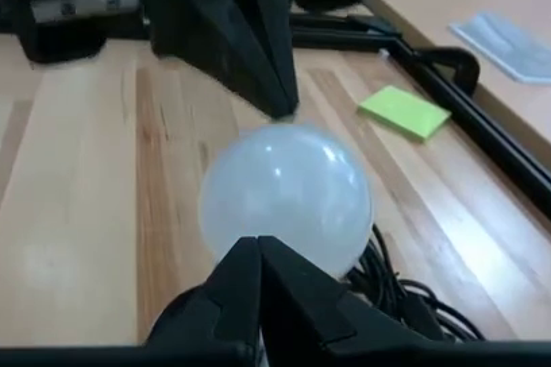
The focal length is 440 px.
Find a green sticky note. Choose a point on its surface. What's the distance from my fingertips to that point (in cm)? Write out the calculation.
Where the fingertips would meet: at (270, 258), depth ≈ 10.9 cm
Green sticky note: at (395, 104), depth ≈ 46.6 cm
Forward = object depth - fingertip depth = 46.6 - 10.9 = 35.7 cm
Right of the fingertips ≈ 16.6 cm
Down from the fingertips ≈ -10.2 cm
Distance = sqrt(forward^2 + right^2 + down^2) = sqrt(35.7^2 + 16.6^2 + (-10.2)^2) = 40.7 cm
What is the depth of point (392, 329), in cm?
6.4
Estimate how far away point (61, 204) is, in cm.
30.5
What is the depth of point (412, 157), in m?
0.403
